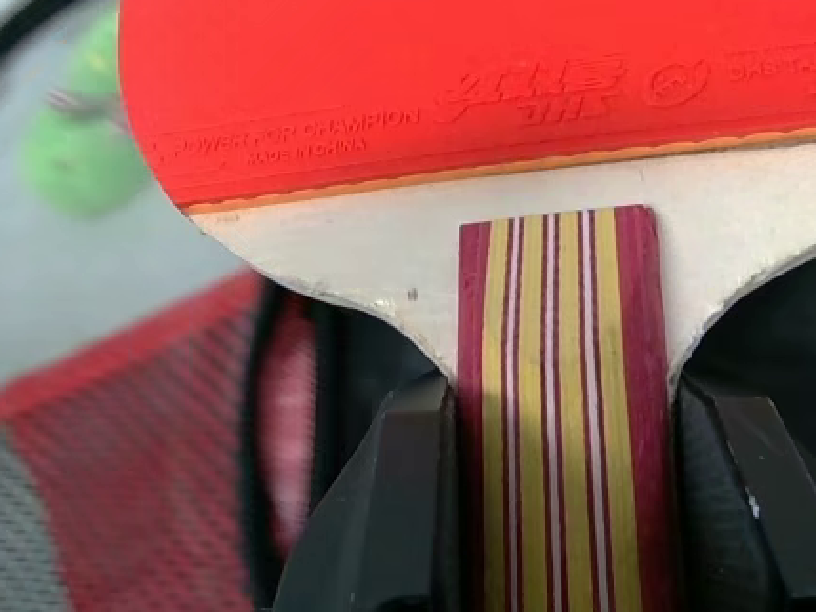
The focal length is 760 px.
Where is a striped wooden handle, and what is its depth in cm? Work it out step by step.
Location: (561, 416)
Opposite edges: (468, 499), (669, 486)
Span in pixels = √((669 − 468)² + (499 − 486)²) = 201 px
Real span ≈ 2.1 cm
Distance from the camera = focal length × real span ÷ span in pixels = 760 × 2.1 ÷ 201 = 7.9 cm
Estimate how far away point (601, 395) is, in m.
0.082
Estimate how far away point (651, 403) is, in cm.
8.2
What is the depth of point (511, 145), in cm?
10.6
